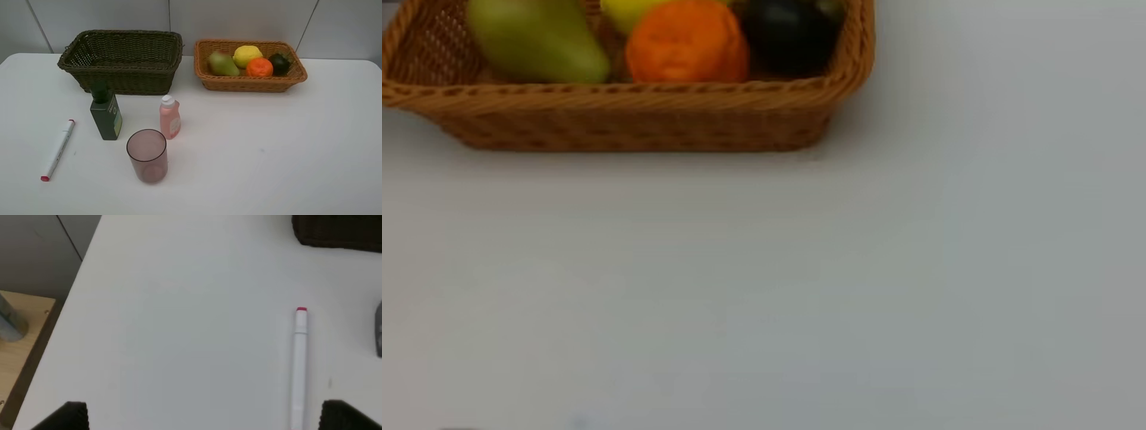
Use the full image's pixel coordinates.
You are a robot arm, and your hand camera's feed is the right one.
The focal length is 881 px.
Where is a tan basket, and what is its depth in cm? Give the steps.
Location: (616, 116)
Opposite edges: (383, 34), (873, 34)
Size in pixels = 873 - 383 = 490 px
Real size ≈ 29.4 cm
Distance from the camera = focal length × real size / size in pixels = 881 × 29.4 / 490 = 52.9 cm
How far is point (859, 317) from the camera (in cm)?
47.3
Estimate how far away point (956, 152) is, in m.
0.554
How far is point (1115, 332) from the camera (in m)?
0.459
